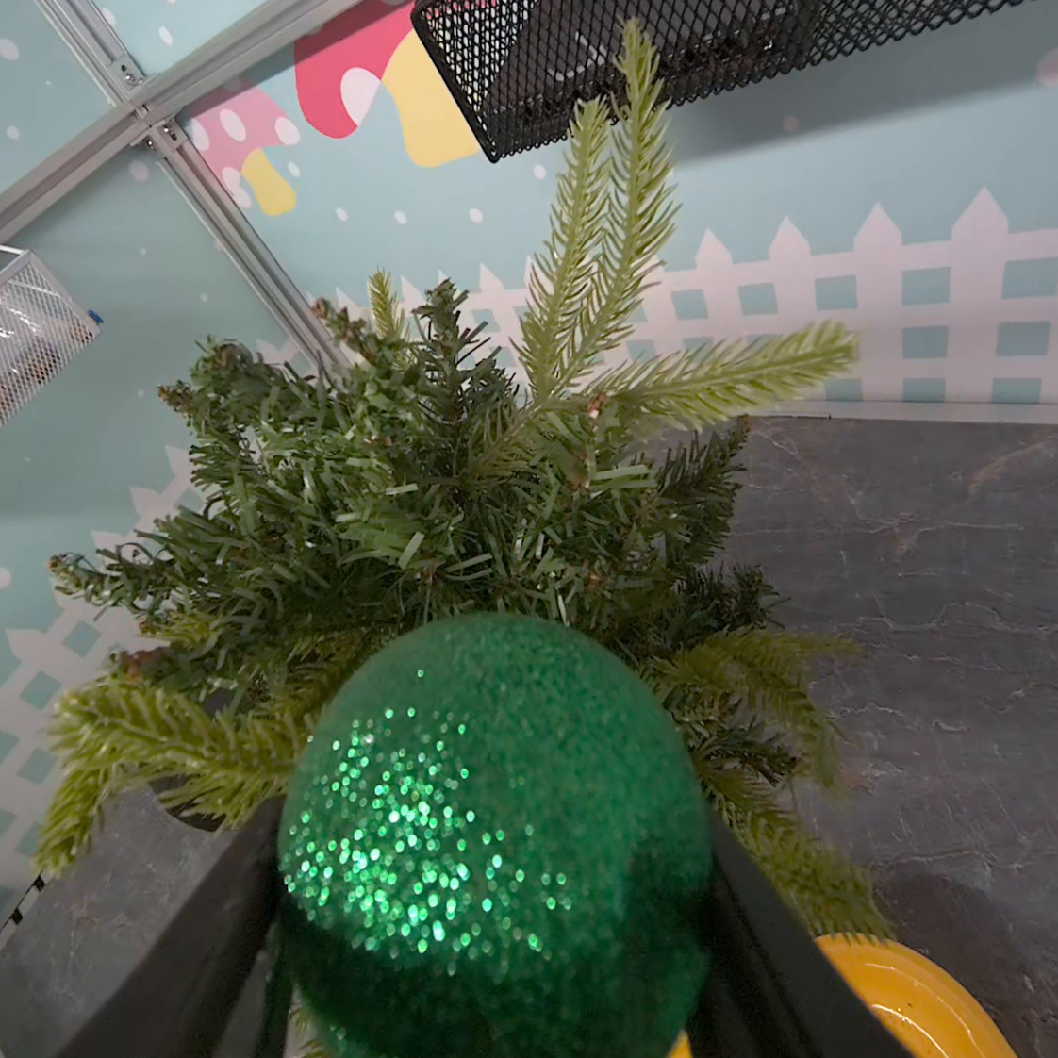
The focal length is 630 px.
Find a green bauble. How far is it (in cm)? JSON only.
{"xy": [496, 859], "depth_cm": 7.1}
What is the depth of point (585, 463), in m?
0.161
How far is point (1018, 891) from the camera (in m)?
0.323
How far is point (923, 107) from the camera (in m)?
0.402
